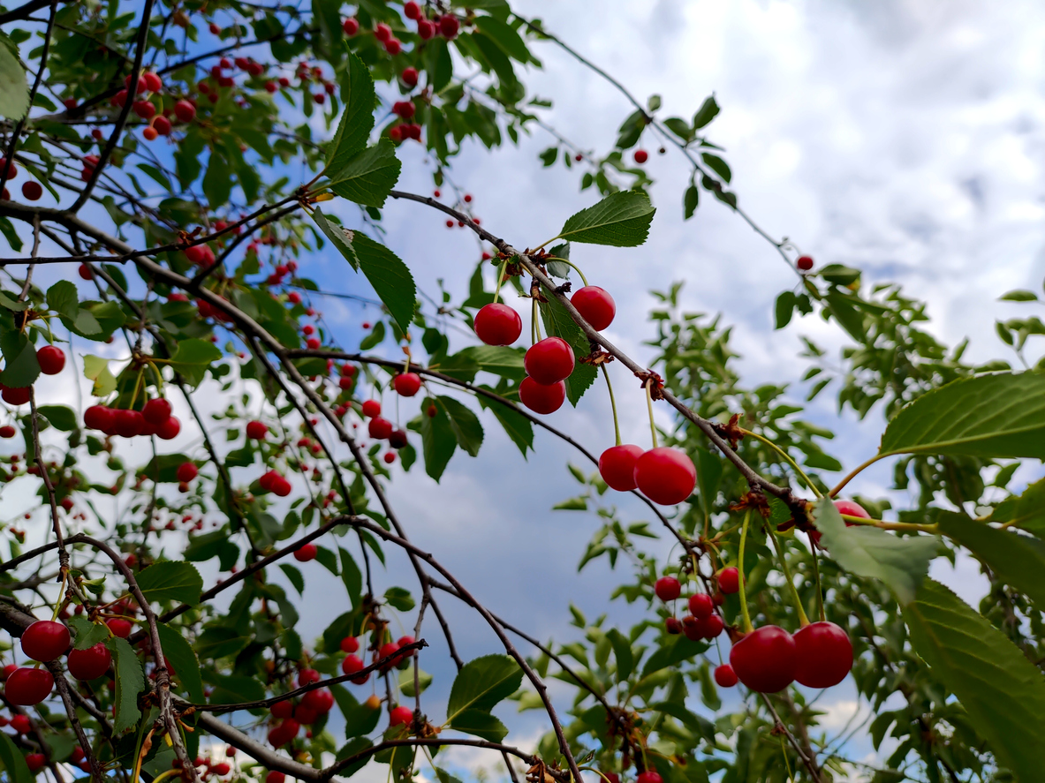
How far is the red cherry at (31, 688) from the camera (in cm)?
34.4
